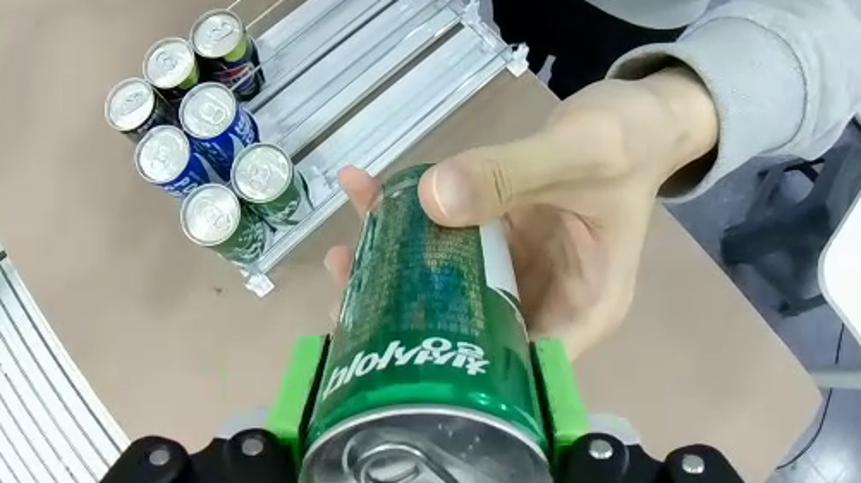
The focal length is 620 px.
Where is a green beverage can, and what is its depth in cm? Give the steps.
Location: (268, 183)
Edges: (251, 205), (293, 163)
Size in pixels = √((293 - 251)² + (205 - 163)²) = 59 px
Real size ≈ 4.9 cm
Depth = focal length × real size / size in pixels = 620 × 4.9 / 59 = 51.5 cm
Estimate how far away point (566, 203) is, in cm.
22.3
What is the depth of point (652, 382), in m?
0.60
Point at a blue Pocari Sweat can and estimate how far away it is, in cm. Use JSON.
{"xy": [219, 124], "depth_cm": 50.6}
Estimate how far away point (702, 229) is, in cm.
156.1
